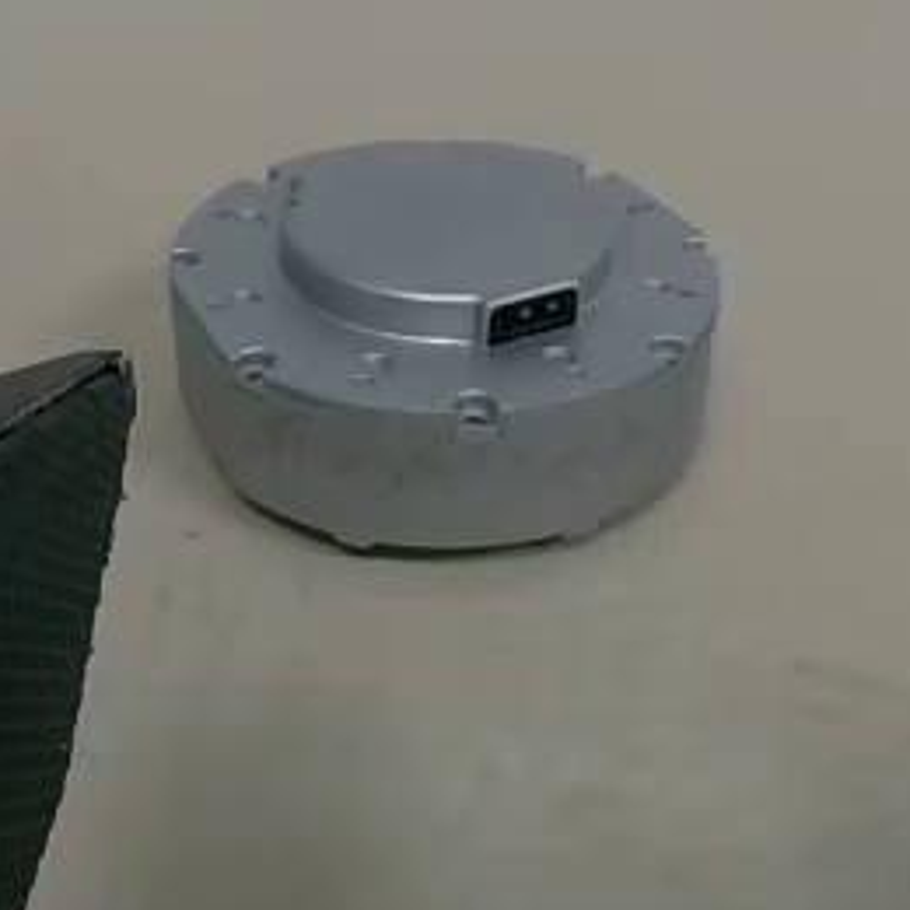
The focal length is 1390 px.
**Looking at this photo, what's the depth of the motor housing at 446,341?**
About 21.0 cm

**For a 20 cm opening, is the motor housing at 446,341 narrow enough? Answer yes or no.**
Yes

